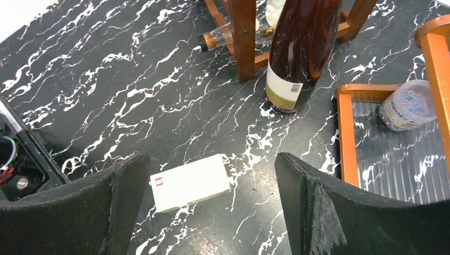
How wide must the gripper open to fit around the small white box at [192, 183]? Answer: about 5.6 cm
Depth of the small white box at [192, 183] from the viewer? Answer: about 33.7 cm
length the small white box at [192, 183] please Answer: about 11.2 cm
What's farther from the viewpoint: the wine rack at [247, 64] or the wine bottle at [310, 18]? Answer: the wine rack
